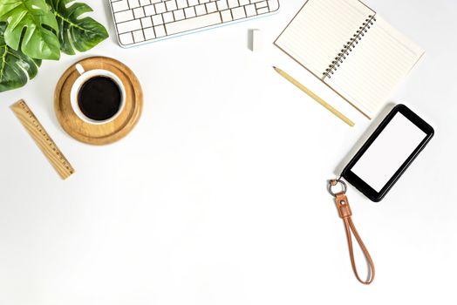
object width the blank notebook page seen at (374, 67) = 95 mm
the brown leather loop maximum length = 161 mm
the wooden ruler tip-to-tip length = 150 mm
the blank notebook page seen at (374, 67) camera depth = 1083 mm
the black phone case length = 158 mm
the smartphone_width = 80 mm
